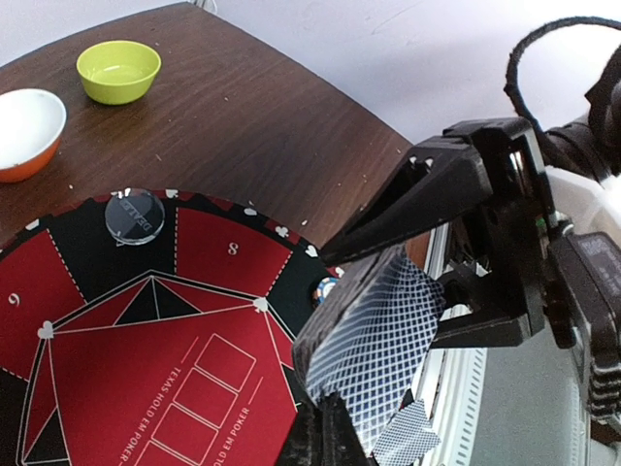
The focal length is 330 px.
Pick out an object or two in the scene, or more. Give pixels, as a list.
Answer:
- clear dealer button [135,216]

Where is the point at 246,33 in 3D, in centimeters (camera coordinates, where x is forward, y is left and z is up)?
(59.5, 15.8, 45.1)

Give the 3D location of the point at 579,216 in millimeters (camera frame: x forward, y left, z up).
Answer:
(92, -93, 9)

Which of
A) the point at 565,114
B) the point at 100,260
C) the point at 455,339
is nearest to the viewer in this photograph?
the point at 455,339

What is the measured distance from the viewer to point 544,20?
0.414 metres

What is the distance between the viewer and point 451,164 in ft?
0.358

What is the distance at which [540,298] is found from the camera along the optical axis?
125 mm

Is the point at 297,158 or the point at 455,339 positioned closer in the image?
the point at 455,339

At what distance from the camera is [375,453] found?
27.8cm

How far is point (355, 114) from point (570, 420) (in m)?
0.762

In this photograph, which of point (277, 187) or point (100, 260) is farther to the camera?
point (277, 187)

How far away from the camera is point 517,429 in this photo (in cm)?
38.2

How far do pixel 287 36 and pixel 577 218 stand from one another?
72.8cm

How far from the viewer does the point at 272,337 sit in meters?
0.299

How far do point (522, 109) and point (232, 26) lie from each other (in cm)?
66.8

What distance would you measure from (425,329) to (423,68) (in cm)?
61.4

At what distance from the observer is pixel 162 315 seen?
259 mm

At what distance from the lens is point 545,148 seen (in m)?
0.125
